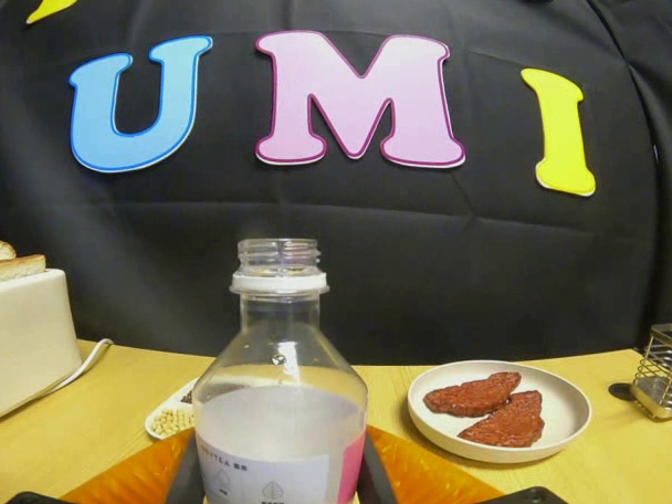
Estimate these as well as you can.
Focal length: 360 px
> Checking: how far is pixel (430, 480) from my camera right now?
Approximately 3.6 in.
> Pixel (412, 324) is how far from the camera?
Approximately 23.3 in.
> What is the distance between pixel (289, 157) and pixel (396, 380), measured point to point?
Approximately 16.3 in.
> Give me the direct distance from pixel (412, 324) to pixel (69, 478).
Approximately 21.4 in.
